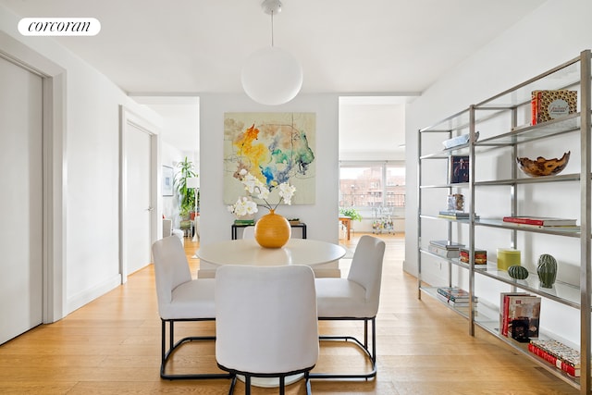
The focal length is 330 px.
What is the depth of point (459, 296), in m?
2.831
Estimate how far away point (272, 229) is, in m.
2.074
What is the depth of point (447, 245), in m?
2.986
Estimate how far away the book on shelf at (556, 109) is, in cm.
187.3
